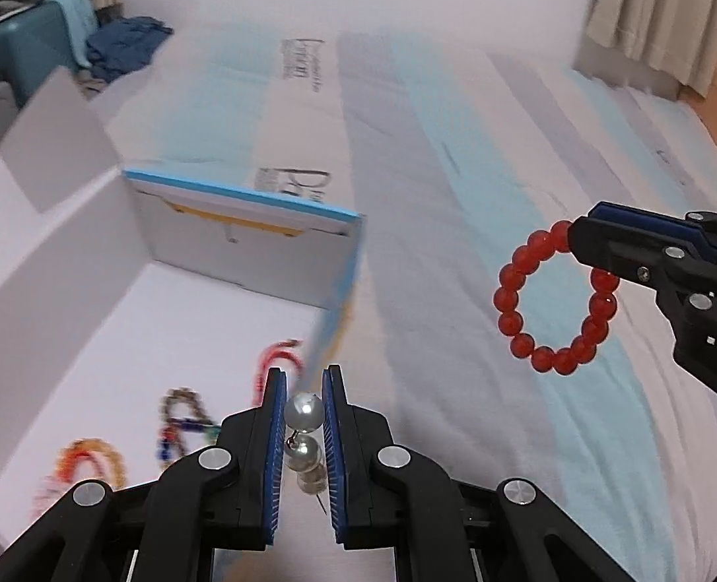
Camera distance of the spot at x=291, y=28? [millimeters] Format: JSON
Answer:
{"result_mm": 925}
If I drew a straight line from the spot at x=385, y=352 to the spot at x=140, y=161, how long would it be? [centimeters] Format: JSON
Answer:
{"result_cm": 47.3}
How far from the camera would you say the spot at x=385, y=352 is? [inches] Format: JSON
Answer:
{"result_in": 14.4}
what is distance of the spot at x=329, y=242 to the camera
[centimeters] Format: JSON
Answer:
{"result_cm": 32.2}
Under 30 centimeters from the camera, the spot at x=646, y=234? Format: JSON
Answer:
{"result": true}
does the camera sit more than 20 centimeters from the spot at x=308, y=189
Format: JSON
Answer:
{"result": true}
